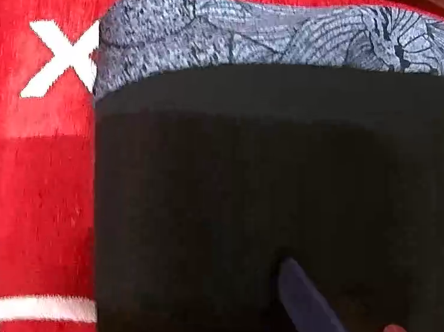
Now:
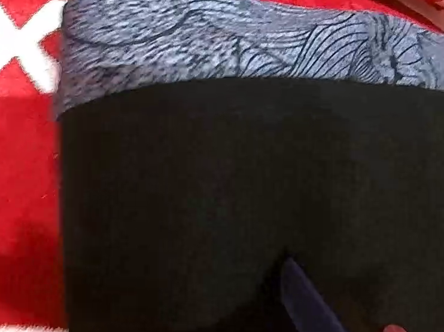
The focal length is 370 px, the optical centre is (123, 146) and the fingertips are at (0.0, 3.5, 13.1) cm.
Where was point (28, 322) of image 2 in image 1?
[70, 293]
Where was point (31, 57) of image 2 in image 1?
[83, 67]
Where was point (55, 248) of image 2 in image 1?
[92, 227]
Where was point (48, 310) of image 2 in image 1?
[87, 282]
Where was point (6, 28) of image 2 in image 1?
[62, 43]
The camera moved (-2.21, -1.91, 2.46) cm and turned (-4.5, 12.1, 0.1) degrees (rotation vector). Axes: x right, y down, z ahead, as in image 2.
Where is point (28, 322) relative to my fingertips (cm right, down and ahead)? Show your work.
Same point in image 1: (70, 293)
Lens distortion: too large to triangulate
Estimated depth ≈ 15.7 cm
Right of the camera ≈ -4.5 cm
Down from the camera ≈ 8.4 cm
Offset = (right, down, depth) - fingertips = (-4.5, 8.4, 15.7) - (0.0, 3.5, 13.1) = (-4.5, 4.9, 2.6) cm
Between the fingers? no
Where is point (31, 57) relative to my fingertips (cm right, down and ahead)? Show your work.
Same point in image 1: (83, 67)
Lens distortion: too large to triangulate
Estimated depth ≈ 17.0 cm
Right of the camera ≈ -4.4 cm
Down from the camera ≈ -4.3 cm
Offset = (right, down, depth) - fingertips = (-4.4, -4.3, 17.0) - (0.0, 3.5, 13.1) = (-4.4, -7.8, 3.9) cm
Between the fingers? no
